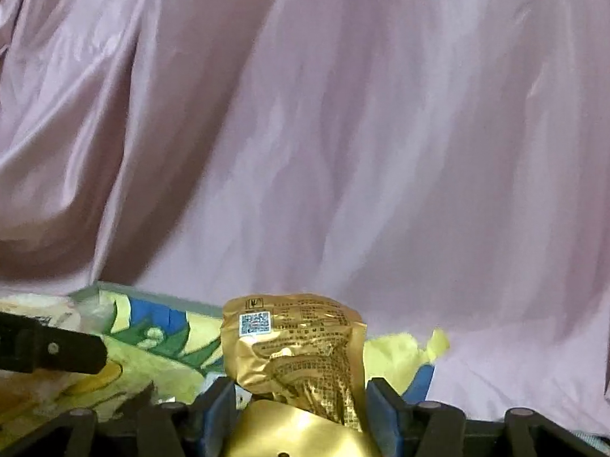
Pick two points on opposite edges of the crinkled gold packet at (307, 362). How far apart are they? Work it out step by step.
Real size ~ 4.8 cm
Edges: (224, 362), (362, 362)
Size in pixels = 362 - 224 = 138 px
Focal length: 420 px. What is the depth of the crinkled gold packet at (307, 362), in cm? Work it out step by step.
Depth = focal length * real size / size in pixels = 420 * 4.8 / 138 = 14.6 cm
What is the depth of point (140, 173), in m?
0.392
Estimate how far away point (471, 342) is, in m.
0.432
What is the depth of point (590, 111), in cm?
31.8
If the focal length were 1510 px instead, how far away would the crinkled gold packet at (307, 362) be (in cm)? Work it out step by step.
Depth = focal length * real size / size in pixels = 1510 * 4.8 / 138 = 52.5 cm
